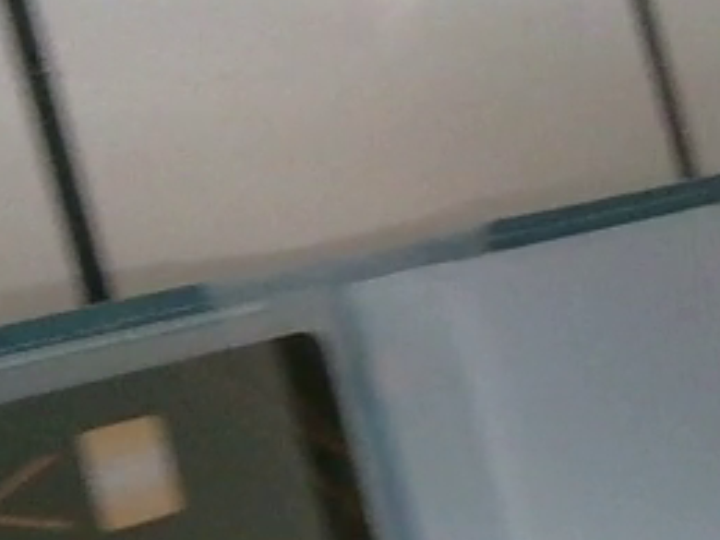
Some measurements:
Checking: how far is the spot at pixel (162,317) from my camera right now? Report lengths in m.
0.126 m from the camera.
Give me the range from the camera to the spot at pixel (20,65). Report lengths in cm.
It's about 13.0 cm away.
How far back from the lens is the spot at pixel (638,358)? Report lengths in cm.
About 15.5 cm from the camera.
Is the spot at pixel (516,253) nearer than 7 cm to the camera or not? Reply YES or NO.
NO
